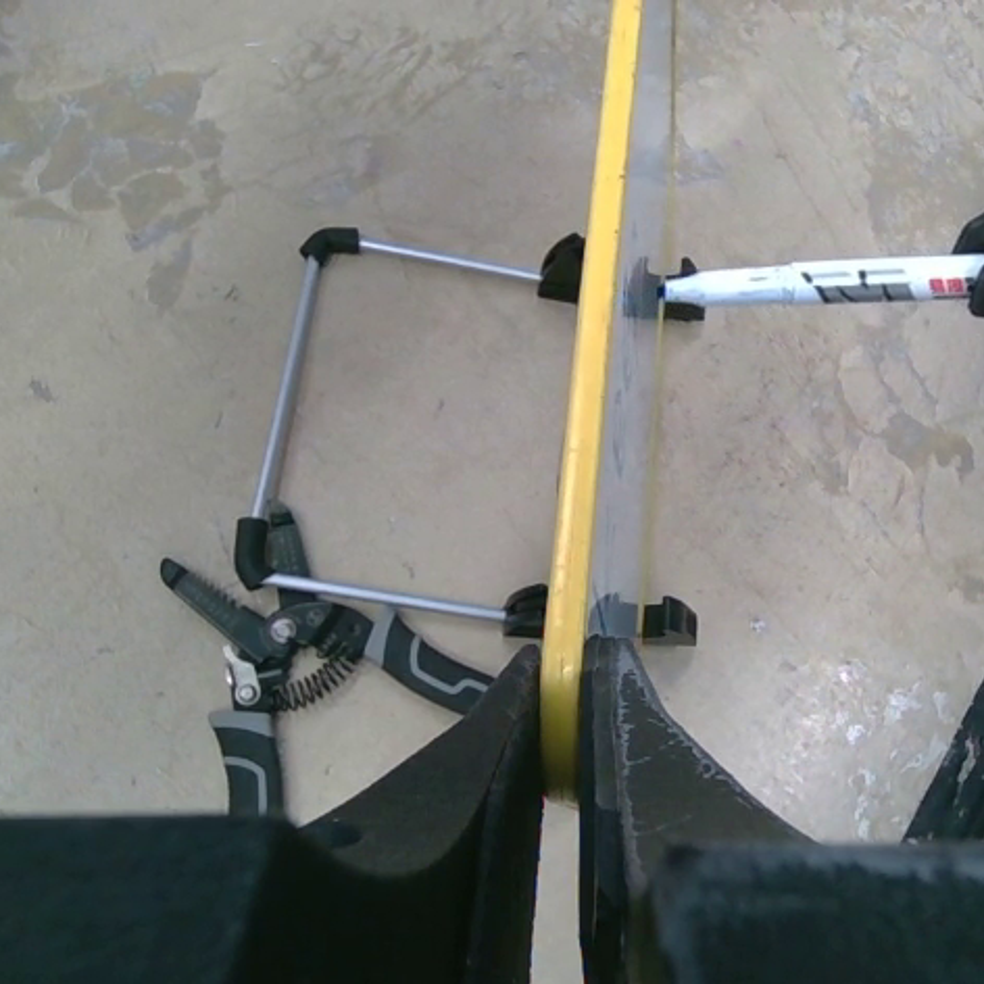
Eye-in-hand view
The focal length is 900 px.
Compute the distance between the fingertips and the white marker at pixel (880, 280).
around 11 cm
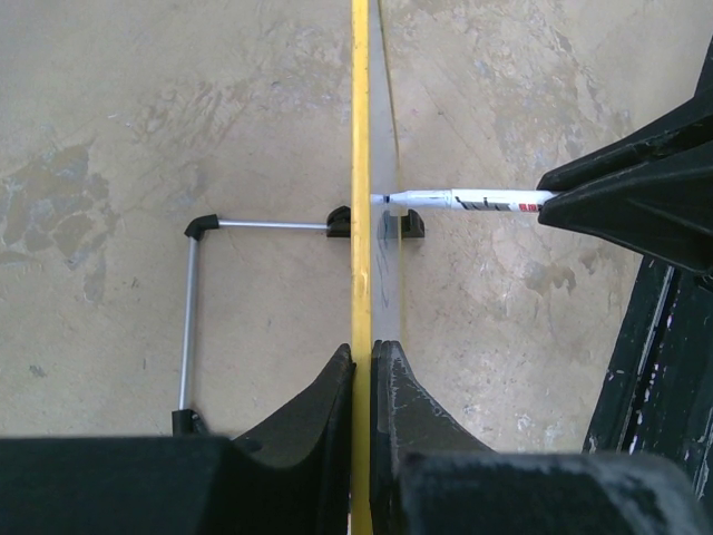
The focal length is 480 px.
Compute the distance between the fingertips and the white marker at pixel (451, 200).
around 10 cm
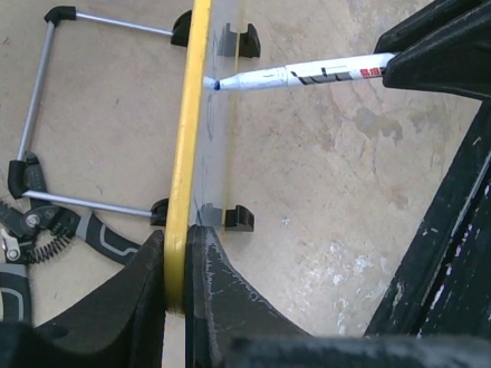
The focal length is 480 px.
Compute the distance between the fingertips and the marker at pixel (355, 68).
around 11 cm
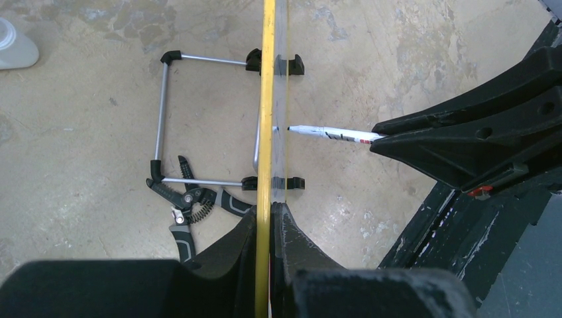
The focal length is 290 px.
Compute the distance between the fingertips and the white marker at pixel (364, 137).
around 12 cm
